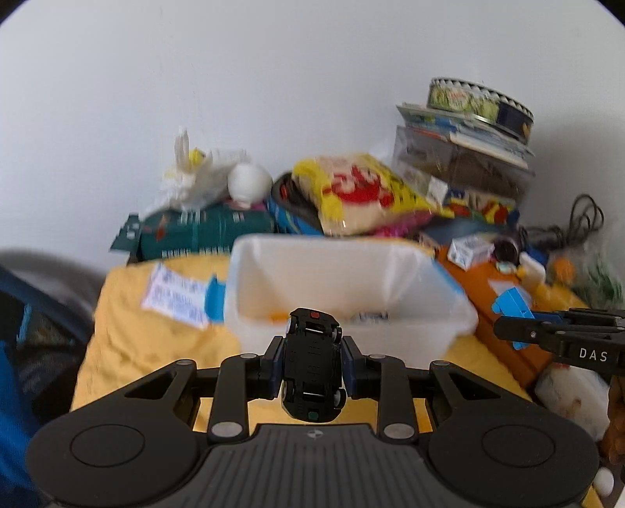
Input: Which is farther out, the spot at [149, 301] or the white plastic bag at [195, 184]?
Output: the white plastic bag at [195, 184]
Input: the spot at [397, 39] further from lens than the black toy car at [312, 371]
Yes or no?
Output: yes
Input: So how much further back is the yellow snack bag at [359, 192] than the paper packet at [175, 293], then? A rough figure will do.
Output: 9 cm
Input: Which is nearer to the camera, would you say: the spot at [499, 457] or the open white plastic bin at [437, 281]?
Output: the spot at [499, 457]
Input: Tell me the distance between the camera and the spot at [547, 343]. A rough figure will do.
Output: 14 cm
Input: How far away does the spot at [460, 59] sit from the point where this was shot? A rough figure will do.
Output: 60 cm
